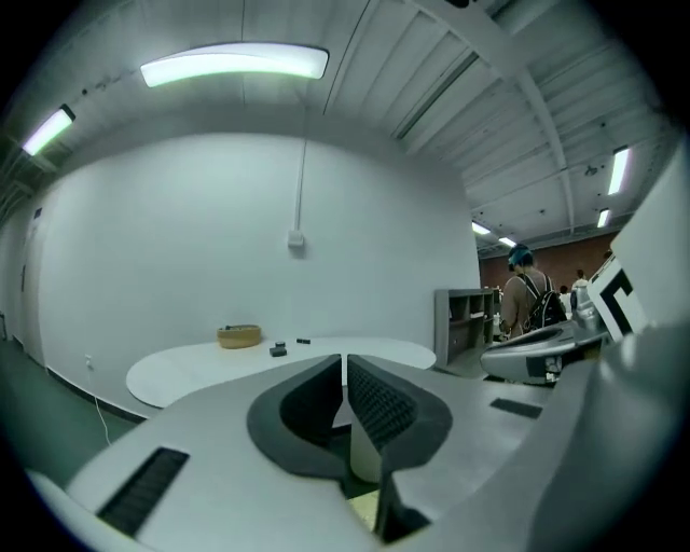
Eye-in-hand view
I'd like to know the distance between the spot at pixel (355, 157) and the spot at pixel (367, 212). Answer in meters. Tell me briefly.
My estimate is 0.466 m.
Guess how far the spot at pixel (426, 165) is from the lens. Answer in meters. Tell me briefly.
Roughly 1.386 m from the viewpoint.
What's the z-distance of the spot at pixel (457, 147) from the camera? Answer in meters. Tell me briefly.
About 1.396 m.
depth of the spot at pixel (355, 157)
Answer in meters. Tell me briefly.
Estimated at 1.054 m.
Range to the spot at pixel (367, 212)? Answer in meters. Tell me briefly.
It's about 1.028 m away.
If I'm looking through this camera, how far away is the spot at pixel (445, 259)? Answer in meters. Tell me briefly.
1.284 m or so.
